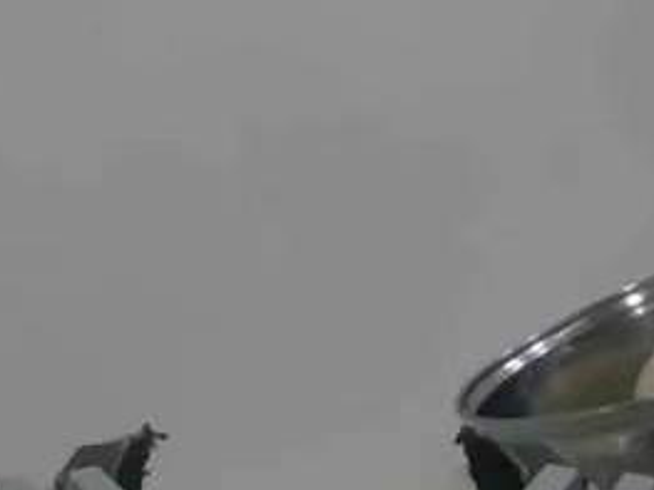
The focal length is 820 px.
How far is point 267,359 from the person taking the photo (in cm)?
67.4

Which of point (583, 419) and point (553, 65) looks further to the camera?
point (553, 65)

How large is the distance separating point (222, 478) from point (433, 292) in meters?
0.235

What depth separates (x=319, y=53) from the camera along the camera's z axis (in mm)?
707

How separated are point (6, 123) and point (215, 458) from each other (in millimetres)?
322

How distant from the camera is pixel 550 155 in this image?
2.423ft

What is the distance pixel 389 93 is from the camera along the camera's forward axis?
0.716m

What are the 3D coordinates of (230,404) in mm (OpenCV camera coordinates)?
(-81, 130, 665)

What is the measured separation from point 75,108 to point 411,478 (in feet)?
1.359

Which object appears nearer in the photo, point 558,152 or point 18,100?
point 18,100

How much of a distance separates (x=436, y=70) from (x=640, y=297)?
293 millimetres

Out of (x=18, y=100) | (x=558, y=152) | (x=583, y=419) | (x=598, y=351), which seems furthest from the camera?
(x=558, y=152)

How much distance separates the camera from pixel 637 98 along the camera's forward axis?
0.761 meters

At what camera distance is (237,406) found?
0.666 m

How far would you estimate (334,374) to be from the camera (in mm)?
683

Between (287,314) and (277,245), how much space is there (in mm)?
59

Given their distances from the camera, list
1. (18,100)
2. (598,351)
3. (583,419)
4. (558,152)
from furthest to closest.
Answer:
(558,152)
(18,100)
(598,351)
(583,419)

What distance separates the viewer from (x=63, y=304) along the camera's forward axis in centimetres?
64.8

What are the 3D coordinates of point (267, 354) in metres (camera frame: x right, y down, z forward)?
(-0.051, 0.091, 0.675)

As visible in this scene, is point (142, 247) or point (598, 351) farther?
point (142, 247)

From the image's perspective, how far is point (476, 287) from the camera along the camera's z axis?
71.3 cm

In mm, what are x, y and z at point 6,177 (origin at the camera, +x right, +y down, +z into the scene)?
(-261, -54, 647)

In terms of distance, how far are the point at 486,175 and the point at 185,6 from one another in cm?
29.6
